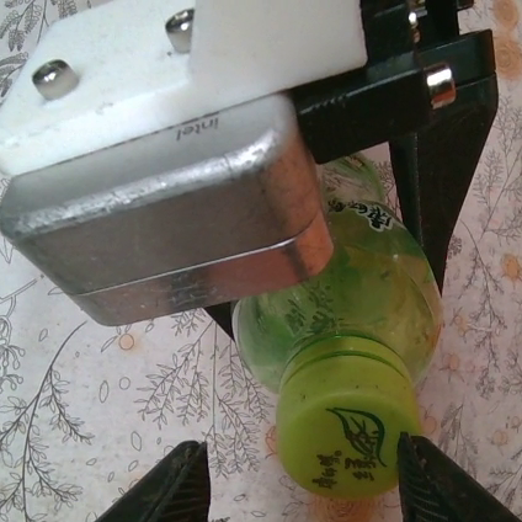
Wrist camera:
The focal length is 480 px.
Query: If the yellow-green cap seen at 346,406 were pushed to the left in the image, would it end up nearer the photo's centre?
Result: Yes
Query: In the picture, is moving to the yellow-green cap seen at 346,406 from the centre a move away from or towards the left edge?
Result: Away from
